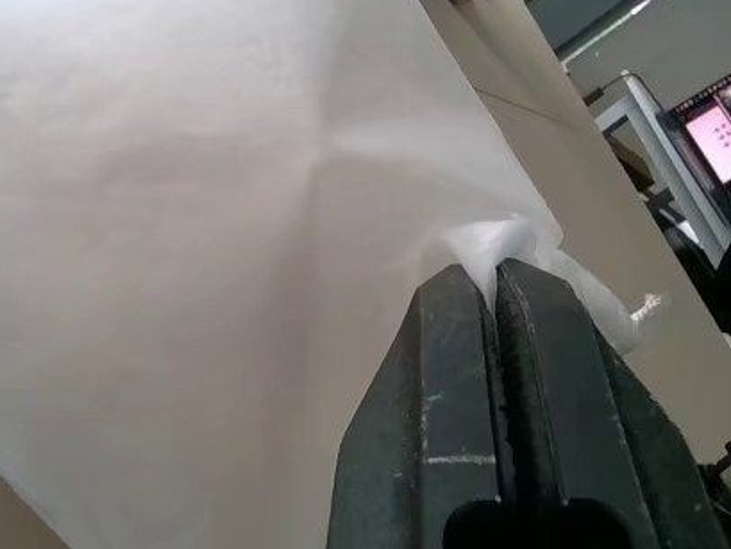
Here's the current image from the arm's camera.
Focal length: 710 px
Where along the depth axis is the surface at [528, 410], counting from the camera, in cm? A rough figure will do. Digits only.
7
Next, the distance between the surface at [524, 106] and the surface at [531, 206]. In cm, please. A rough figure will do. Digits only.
45
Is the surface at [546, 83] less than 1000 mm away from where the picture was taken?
Yes
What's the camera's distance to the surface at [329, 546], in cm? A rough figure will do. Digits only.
6
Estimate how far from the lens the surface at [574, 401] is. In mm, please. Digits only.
65
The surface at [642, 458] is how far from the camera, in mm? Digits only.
61
